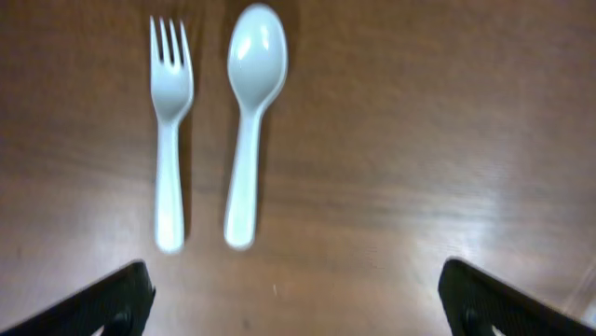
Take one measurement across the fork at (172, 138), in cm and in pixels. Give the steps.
Physical size ≈ 16.0 cm
Opposite edges: (170, 20), (175, 252)
Size in the image = √((175 - 170)² + (252 - 20)²) = 232 px
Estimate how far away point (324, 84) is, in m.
0.182
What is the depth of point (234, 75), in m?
0.177
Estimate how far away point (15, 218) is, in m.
0.232
